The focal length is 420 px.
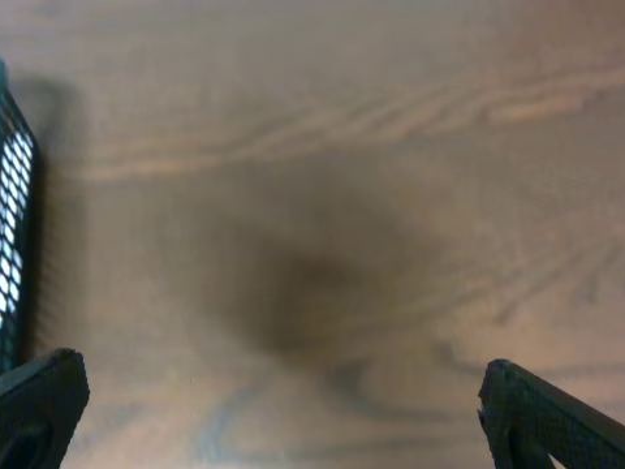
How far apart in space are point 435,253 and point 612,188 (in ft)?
0.574

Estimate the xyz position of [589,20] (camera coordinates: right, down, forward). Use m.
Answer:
(0.301, -0.234, 0.481)

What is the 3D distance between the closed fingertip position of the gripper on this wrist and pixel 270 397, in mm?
201

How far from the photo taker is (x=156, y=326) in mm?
294

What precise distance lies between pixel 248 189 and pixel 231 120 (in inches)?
3.04

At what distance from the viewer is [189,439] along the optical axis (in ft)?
0.868

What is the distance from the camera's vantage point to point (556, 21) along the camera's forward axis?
47.8 centimetres

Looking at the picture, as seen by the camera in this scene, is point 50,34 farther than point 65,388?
Yes

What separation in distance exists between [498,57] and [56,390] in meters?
0.484

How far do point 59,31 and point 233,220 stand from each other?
298 mm

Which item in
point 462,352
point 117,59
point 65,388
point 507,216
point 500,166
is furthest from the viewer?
point 117,59

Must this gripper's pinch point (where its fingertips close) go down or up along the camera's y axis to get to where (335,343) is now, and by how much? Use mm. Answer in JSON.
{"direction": "down", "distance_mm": 42}

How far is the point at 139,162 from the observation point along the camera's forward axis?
35.5 cm

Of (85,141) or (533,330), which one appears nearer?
(533,330)

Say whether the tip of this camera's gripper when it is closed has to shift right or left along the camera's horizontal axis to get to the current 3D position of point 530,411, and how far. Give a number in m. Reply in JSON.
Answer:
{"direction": "right", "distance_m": 0.047}

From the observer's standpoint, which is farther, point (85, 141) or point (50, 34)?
point (50, 34)

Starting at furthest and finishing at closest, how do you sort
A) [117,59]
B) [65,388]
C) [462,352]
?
[117,59], [462,352], [65,388]

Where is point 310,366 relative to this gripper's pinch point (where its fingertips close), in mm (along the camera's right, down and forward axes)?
(6, 56, 197)

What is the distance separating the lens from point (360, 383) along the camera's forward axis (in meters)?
0.289

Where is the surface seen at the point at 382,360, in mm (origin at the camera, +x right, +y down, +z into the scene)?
(48, 87, 298)

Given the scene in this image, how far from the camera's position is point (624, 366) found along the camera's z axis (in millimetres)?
310

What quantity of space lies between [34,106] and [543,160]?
0.468 metres

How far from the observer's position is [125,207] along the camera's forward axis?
1.097 ft

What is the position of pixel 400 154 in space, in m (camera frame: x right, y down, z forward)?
(0.077, -0.071, 0.379)

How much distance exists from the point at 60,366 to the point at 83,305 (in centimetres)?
24.4

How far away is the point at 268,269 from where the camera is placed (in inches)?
12.64

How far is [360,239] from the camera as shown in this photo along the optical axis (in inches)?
13.31
